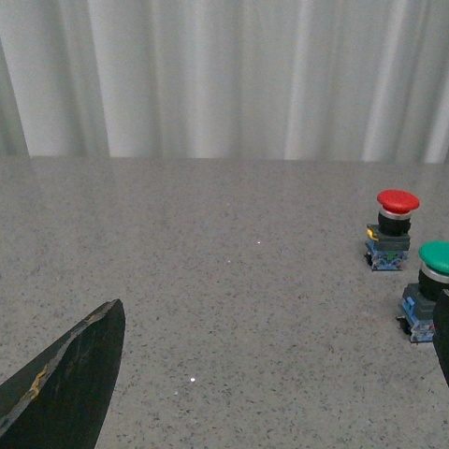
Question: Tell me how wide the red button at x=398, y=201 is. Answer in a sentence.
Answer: The red button at x=398, y=201 is approximately 3.6 cm in width.

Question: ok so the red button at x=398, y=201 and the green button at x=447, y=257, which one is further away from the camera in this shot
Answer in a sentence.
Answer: From the camera's viewpoint, the farther of the red button at x=398, y=201 and the green button at x=447, y=257 is the red button.

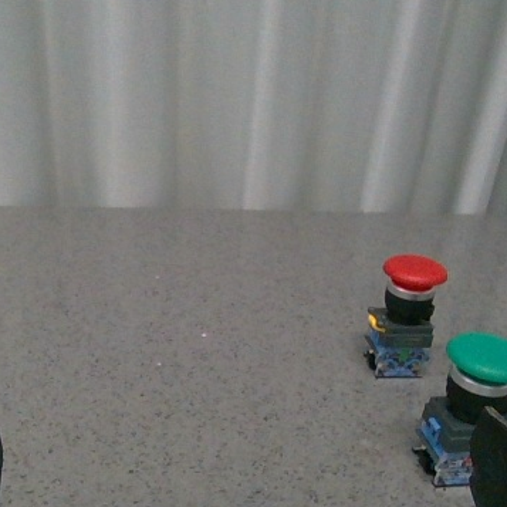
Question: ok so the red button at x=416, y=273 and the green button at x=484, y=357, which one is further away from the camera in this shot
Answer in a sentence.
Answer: From the camera's viewpoint, the farther of the red button at x=416, y=273 and the green button at x=484, y=357 is the red button.

